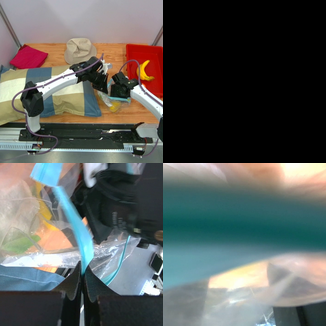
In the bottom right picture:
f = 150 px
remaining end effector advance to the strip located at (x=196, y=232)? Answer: The strip located at (x=196, y=232): 6.3cm.
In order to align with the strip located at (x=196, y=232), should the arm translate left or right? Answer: Left, judging by the image.
